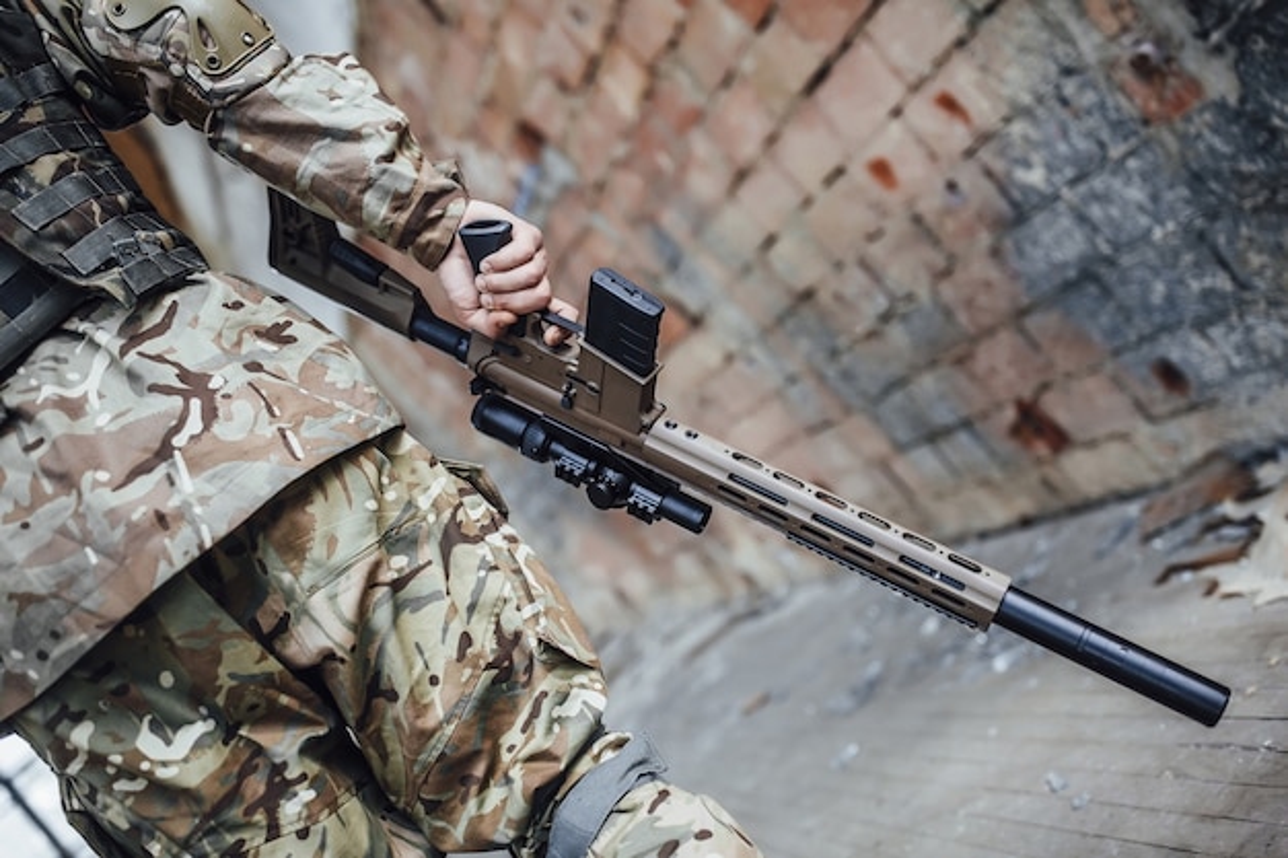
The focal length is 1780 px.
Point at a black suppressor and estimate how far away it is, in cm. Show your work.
Location: (1114, 657)
Opposite edges: (1003, 603), (1225, 708)
Size in the image = sqrt((1225 - 1003)^2 + (708 - 603)^2) = 246 px
Physical size ≈ 21.9 cm
Distance from the camera = focal length * physical size / size in the image = 1780 * 21.9 / 246 = 158.5 cm
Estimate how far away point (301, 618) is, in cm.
148.0
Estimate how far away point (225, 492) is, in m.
1.427
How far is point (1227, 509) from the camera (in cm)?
208.1
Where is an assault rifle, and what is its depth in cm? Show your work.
Location: (673, 455)
Opposite edges: (278, 233), (1217, 719)
Size in the image = sqrt((1217 - 278)^2 + (719 - 233)^2) = 1057 px
Physical size ≈ 97.4 cm
Distance from the camera = focal length * physical size / size in the image = 1780 * 97.4 / 1057 = 164.0 cm
